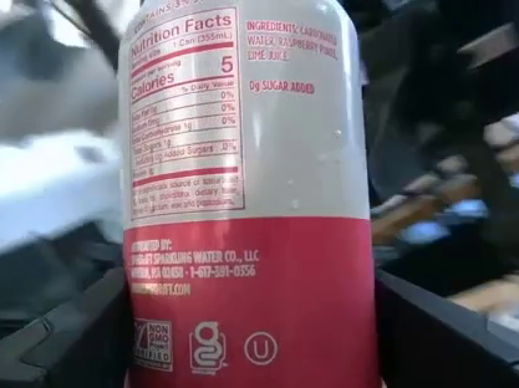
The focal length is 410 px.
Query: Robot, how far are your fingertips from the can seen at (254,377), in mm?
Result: 35
